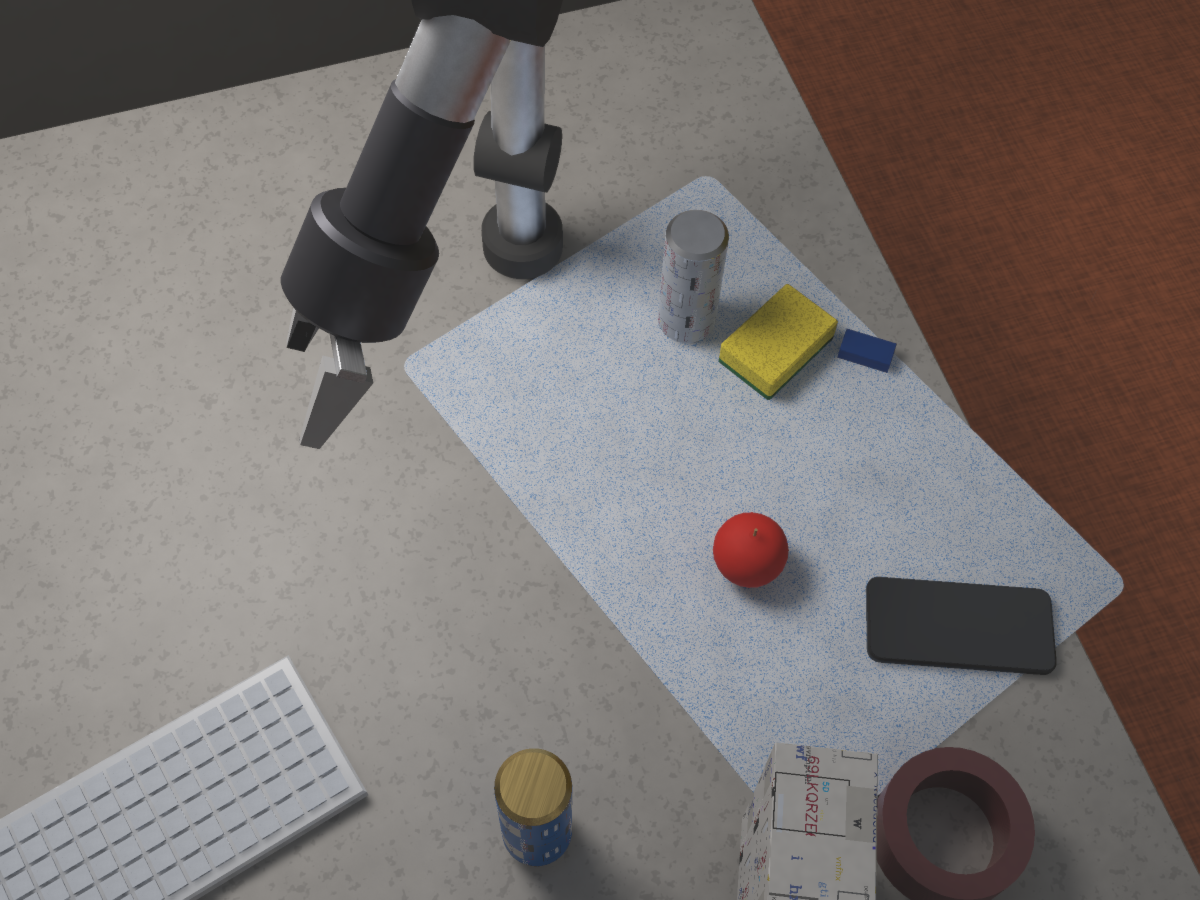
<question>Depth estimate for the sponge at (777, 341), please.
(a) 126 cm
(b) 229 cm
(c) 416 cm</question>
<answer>a</answer>
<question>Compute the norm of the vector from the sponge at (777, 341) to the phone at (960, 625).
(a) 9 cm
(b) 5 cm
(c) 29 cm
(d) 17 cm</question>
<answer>c</answer>
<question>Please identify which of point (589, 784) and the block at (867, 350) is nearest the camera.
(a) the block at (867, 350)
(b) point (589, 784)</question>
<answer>b</answer>
